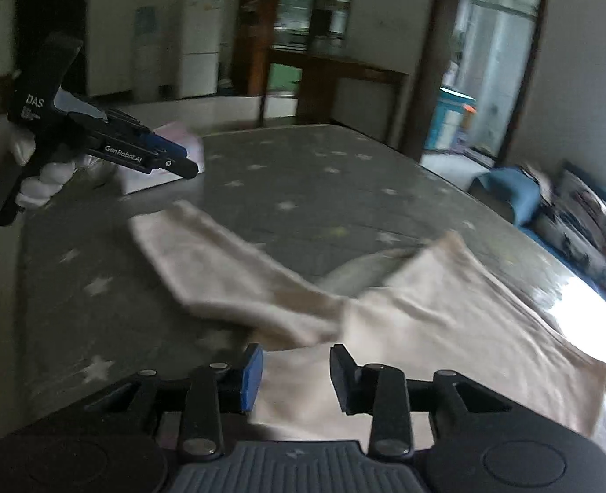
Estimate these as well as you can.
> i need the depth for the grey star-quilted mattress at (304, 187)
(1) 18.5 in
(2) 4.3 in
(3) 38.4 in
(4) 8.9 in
1
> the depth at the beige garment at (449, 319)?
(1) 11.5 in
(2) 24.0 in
1
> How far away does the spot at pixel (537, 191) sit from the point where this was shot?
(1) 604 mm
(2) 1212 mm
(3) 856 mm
2
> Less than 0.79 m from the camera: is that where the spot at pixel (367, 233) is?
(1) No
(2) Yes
2
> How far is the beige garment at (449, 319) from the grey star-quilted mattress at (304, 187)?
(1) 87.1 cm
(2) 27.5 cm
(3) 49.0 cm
2
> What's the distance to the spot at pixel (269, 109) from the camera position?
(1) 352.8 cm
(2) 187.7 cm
1
